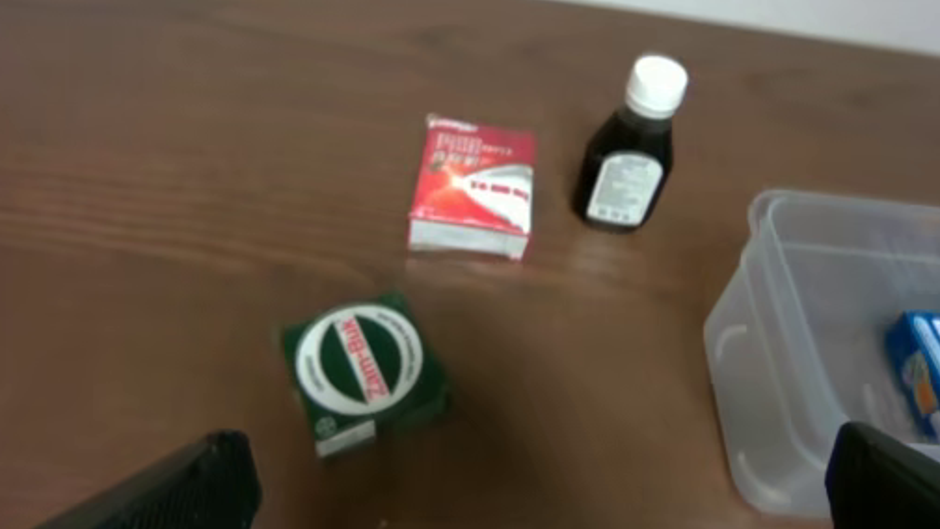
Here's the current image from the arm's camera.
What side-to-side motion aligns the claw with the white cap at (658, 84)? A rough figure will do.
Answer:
Should be 3in right.
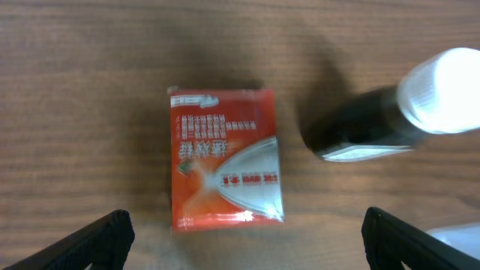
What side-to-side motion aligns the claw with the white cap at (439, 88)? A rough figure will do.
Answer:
Should be 3in right.
